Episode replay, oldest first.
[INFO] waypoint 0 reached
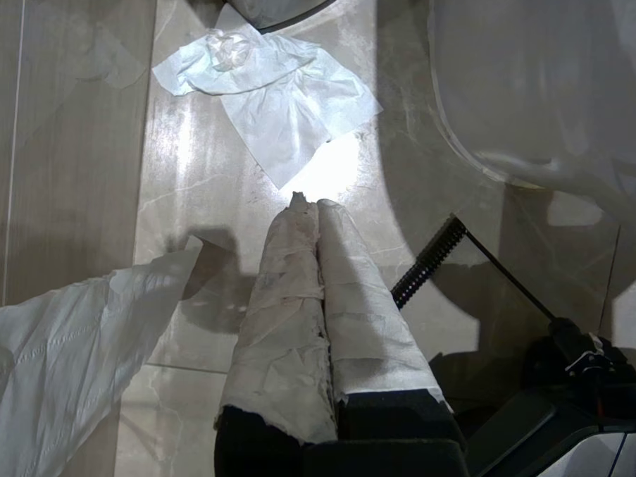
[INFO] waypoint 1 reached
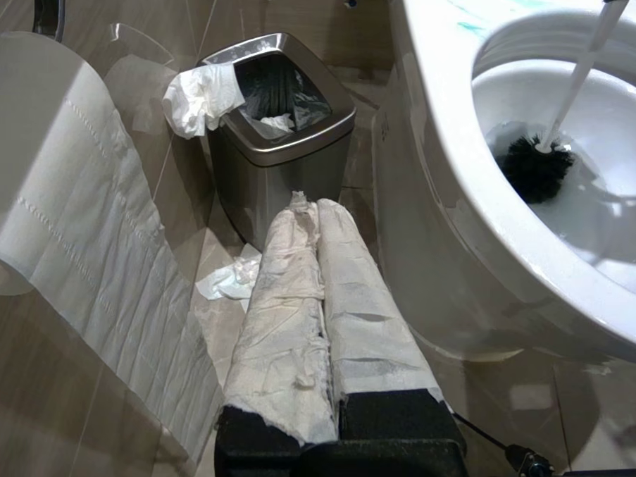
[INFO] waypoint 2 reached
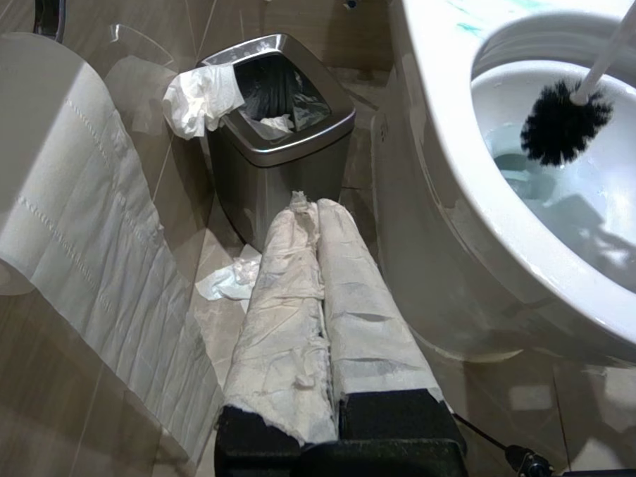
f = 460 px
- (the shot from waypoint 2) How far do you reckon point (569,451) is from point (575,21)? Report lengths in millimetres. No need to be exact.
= 622
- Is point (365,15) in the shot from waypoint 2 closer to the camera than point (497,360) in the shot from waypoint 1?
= No.
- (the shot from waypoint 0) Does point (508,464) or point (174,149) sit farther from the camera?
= point (174,149)
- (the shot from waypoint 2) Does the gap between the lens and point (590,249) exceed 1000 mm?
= No.
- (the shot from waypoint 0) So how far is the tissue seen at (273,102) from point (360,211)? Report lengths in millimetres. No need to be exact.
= 177
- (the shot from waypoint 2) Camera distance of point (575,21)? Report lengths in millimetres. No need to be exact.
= 596
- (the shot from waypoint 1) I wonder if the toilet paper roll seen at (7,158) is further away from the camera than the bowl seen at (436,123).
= No.
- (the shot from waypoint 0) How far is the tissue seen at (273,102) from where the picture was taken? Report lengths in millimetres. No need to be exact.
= 567
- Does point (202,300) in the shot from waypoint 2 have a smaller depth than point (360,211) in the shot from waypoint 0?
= No.
